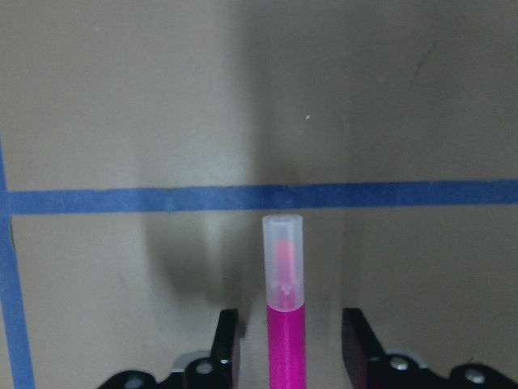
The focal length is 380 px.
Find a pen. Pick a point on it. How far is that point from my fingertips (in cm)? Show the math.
Where the fingertips would meet: at (290, 330), depth ≈ 16.0 cm
Pen: at (281, 228), depth ≈ 14.8 cm
Ahead = object depth - fingertip depth = 14.8 - 16.0 = -1.2 cm
Right of the fingertips ≈ -0.4 cm
Down from the fingertips ≈ -4.4 cm
Straight-line distance = sqrt(ahead^2 + right^2 + down^2) = sqrt((-1.2)^2 + (-0.4)^2 + (-4.4)^2) = 4.6 cm
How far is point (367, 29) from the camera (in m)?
0.142
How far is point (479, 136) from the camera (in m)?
0.148
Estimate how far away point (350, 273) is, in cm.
16.0
